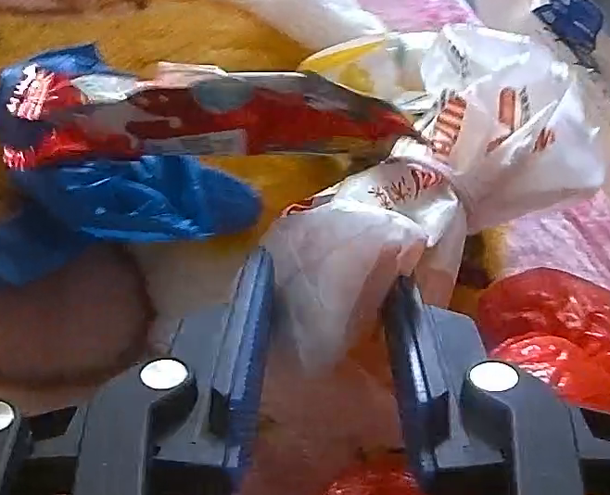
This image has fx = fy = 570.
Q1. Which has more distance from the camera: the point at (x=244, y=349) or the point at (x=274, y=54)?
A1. the point at (x=274, y=54)

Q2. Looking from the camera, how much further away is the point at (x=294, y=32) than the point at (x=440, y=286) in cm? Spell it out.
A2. eleven centimetres

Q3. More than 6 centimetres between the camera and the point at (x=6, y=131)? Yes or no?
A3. yes

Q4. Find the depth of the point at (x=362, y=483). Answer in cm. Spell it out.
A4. twelve centimetres

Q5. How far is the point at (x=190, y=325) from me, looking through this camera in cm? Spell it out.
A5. ten centimetres

